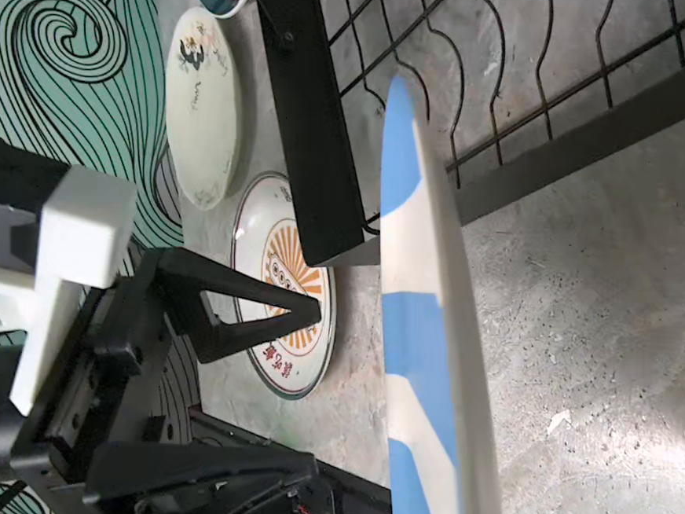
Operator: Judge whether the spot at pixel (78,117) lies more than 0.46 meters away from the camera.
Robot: Yes
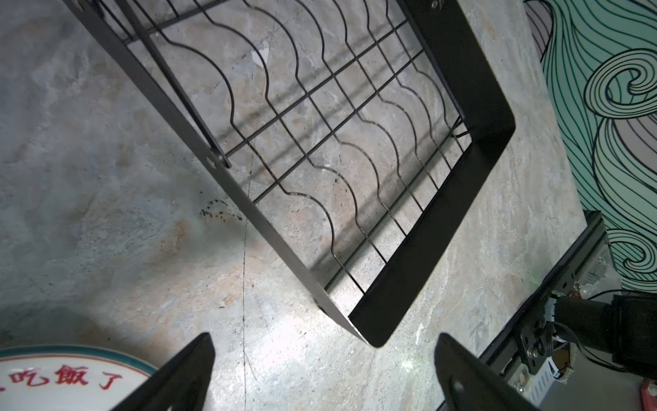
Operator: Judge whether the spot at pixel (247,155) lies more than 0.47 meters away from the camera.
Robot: No
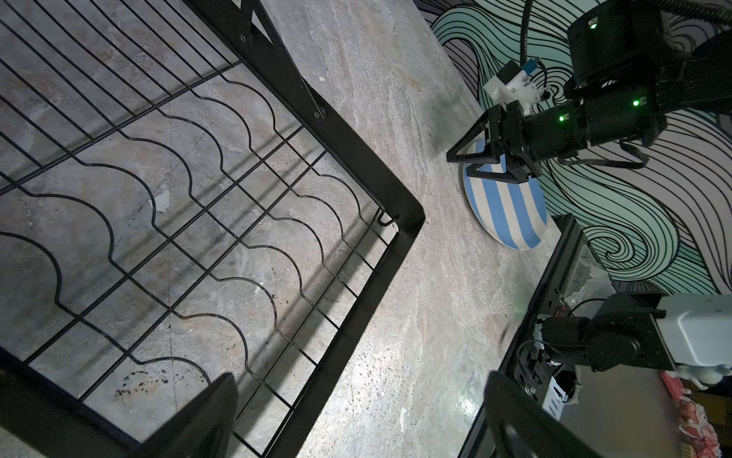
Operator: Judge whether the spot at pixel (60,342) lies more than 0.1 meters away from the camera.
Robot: Yes
